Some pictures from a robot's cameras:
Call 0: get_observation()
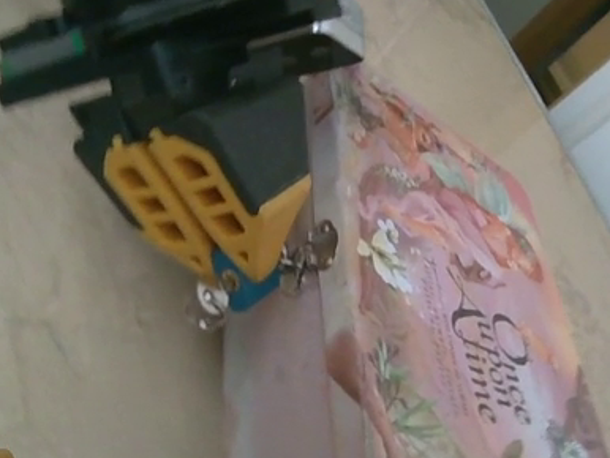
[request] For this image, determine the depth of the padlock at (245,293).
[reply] Approximately 22.2cm.
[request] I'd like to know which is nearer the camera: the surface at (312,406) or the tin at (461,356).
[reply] The surface at (312,406).
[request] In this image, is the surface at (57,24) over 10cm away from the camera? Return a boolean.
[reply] True
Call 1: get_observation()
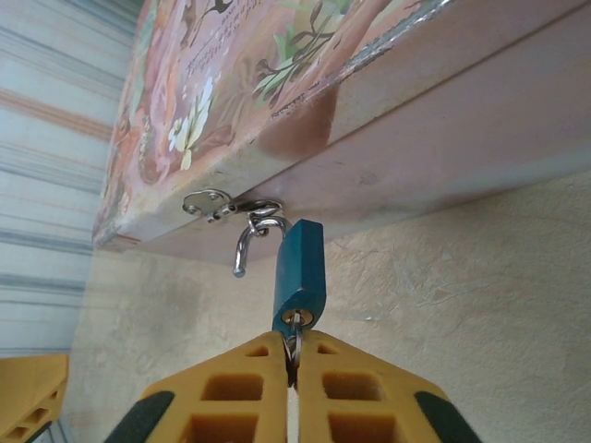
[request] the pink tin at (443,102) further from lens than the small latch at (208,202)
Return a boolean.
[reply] False
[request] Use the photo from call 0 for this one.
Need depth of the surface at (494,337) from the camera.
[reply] Approximately 28.6cm.
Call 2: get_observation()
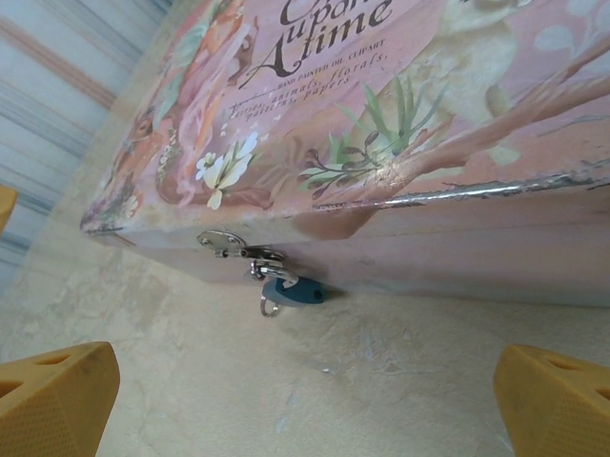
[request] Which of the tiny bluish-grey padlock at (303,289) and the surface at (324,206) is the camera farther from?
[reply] The tiny bluish-grey padlock at (303,289).
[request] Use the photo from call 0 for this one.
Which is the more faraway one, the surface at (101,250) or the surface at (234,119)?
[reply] The surface at (101,250).
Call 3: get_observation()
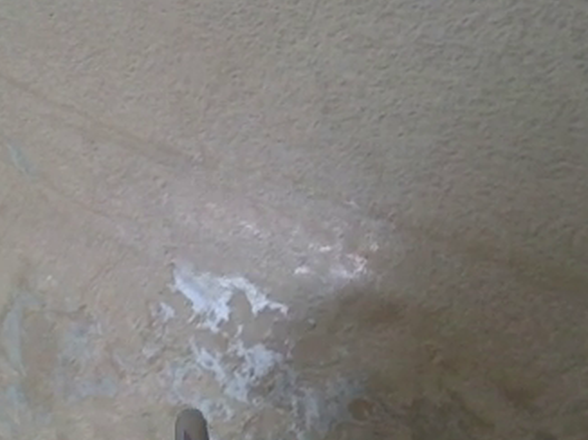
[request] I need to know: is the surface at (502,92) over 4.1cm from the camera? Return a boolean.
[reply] True
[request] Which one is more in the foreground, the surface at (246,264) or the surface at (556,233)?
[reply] The surface at (556,233).
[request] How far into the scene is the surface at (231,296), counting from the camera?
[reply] Approximately 10.6cm.
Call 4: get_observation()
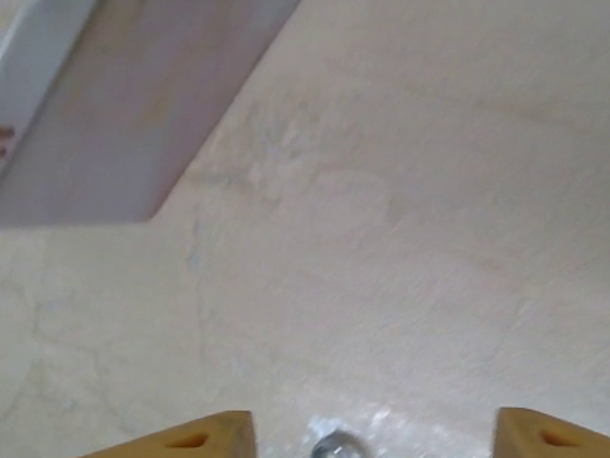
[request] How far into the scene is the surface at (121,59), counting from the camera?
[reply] Approximately 17.6cm.
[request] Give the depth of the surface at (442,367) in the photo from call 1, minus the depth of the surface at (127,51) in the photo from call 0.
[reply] -6.0cm.
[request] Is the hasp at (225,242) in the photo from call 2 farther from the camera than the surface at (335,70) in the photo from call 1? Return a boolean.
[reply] True
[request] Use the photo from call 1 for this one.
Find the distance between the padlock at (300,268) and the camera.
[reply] Approximately 8.9cm.
